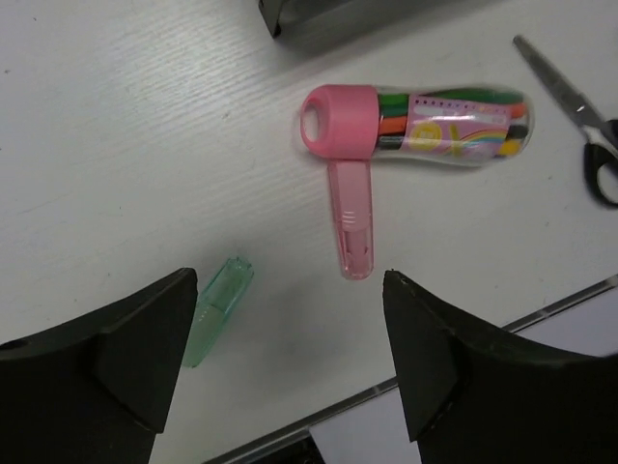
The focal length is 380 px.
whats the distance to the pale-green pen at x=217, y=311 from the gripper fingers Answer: 12.0 centimeters.
